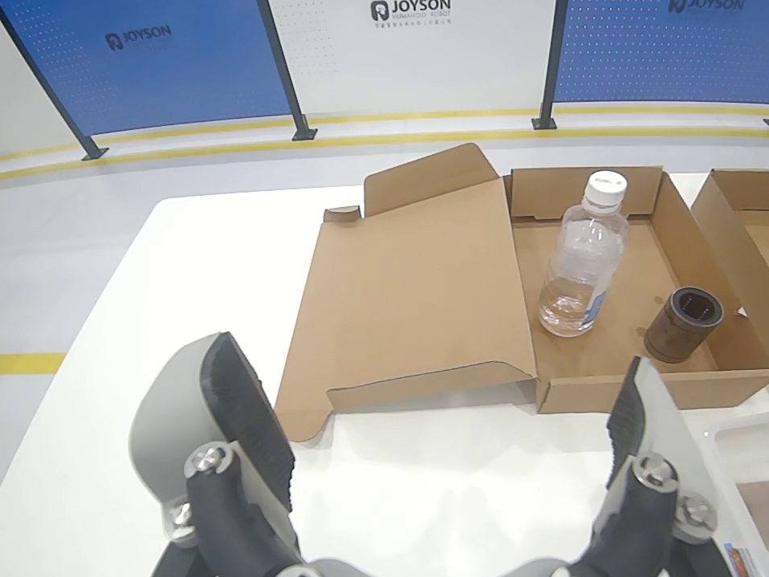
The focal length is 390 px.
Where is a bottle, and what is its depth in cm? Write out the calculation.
Position in the image: (595, 232)
Opposite edges: (556, 244), (618, 263)
Apparent size = sqrt((618 - 556)^2 + (263 - 244)^2) = 65 px
Actual size: about 5.7 cm
Distance = focal length * actual size / apparent size = 390 * 5.7 / 65 = 34.2 cm
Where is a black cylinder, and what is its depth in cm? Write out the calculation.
Position in the image: (691, 311)
Opposite edges: (662, 307), (701, 342)
Apparent size = sqrt((701 - 662)^2 + (342 - 307)^2) = 52 px
Actual size: about 4.9 cm
Distance = focal length * actual size / apparent size = 390 * 4.9 / 52 = 36.8 cm
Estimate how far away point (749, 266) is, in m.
0.43
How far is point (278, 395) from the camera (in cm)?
41.0
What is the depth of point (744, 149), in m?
2.02
